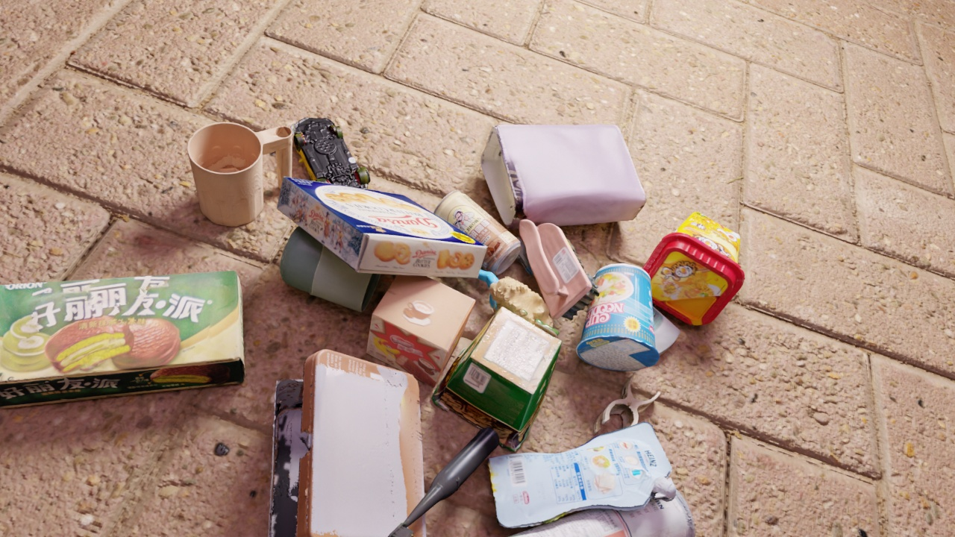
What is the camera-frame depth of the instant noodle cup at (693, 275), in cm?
92.6
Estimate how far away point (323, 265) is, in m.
0.79
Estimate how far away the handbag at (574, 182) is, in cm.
96.5
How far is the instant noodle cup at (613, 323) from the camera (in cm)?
84.5
